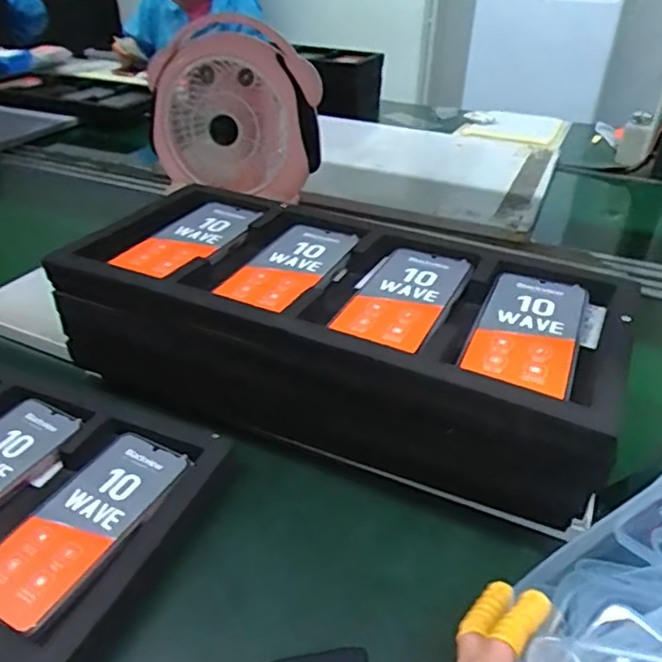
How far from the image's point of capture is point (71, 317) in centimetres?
57.1

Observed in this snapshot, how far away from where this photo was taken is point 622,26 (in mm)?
1950

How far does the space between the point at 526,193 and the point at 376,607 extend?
817mm

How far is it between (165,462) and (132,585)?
0.368 ft

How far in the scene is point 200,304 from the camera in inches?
19.29

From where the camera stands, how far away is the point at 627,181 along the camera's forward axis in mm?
1239

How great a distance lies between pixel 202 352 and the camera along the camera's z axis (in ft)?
1.697

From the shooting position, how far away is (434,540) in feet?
1.578

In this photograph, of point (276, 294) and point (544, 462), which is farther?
point (276, 294)

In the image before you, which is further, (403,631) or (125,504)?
(125,504)

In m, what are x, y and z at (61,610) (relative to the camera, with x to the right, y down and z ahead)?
(-0.182, 0.188, 0.411)

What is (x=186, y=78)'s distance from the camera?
0.845 m

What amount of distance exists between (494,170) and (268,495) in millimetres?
897

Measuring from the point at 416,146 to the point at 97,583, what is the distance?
1.194 meters

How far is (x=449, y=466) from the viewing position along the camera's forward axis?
0.467 meters

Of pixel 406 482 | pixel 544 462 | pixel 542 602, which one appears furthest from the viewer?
pixel 406 482

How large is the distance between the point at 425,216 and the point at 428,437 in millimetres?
566

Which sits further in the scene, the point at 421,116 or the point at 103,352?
the point at 421,116

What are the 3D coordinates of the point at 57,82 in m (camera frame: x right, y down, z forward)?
(-0.667, -0.607, 1.486)

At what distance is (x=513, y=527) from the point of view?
483mm

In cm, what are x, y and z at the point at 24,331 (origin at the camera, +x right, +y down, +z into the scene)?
(-34.4, 0.0, 68.3)

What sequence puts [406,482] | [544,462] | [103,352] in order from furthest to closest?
1. [103,352]
2. [406,482]
3. [544,462]

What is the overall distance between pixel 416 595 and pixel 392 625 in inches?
1.10
